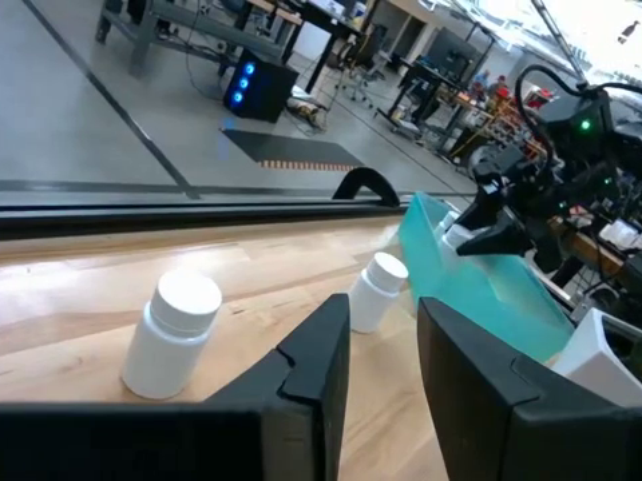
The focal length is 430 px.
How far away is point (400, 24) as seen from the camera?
17.647 feet

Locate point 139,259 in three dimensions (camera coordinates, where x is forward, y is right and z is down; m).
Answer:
(0.357, -0.145, 0.016)

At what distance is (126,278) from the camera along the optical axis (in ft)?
1.097

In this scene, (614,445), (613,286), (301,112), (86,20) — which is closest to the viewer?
(614,445)

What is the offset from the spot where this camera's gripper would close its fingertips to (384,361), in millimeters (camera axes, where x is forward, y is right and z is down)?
(287, 42, 92)

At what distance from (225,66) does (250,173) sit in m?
1.555

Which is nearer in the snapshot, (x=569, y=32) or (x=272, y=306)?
(x=272, y=306)

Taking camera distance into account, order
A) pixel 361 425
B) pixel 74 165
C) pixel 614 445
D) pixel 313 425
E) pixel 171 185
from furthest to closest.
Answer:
pixel 171 185 → pixel 74 165 → pixel 361 425 → pixel 313 425 → pixel 614 445

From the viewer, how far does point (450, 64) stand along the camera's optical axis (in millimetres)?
5365

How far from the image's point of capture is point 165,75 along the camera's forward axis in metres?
3.638

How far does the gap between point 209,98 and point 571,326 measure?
12.149 ft

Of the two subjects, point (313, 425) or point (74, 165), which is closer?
point (313, 425)

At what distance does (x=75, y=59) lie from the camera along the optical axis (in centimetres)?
307.1

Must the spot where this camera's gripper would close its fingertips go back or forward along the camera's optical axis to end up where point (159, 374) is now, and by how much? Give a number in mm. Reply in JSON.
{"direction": "forward", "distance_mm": 145}

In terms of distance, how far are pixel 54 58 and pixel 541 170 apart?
10.851 feet

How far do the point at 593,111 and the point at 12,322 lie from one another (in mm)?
564

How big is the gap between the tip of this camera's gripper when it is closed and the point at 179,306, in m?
0.154

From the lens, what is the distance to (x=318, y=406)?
6.2cm

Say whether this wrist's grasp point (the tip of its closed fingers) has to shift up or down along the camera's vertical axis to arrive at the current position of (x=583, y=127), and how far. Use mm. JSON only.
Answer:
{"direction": "up", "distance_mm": 149}

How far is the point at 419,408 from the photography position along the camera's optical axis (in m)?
0.365

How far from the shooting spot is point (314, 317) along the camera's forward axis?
0.091m

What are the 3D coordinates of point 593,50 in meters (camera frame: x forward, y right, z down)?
(4.689, 3.081, -2.161)

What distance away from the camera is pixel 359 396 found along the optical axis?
345 millimetres

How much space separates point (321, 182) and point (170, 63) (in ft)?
6.111

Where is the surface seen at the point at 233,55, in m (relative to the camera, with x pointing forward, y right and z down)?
(3.908, -0.773, -1.646)

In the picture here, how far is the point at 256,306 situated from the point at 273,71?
361.6cm
